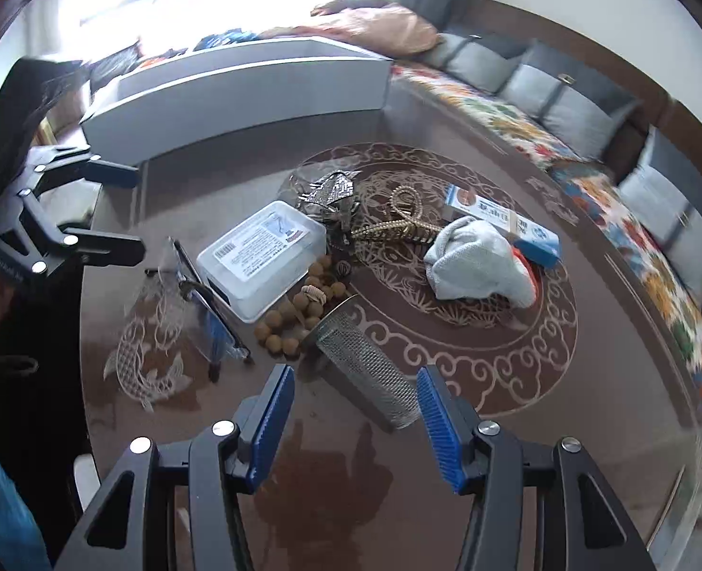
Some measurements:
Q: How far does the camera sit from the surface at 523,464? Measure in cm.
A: 6.1 cm.
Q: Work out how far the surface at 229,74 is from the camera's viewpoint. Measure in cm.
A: 29.1 cm.
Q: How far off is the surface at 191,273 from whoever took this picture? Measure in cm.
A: 21.5 cm.
